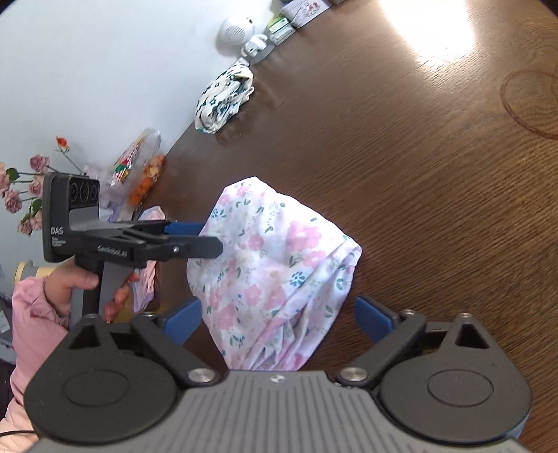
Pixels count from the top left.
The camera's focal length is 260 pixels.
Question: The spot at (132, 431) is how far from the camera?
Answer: It's roughly 3.2 centimeters from the lens.

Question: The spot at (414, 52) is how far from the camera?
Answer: It's roughly 19.8 centimeters from the lens.

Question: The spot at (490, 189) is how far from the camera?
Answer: It's roughly 12.0 centimeters from the lens.

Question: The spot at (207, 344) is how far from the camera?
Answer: It's roughly 25.2 centimeters from the lens.

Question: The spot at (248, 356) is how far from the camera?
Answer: It's roughly 16.2 centimeters from the lens.

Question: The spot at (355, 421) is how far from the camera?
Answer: It's roughly 3.9 centimeters from the lens.

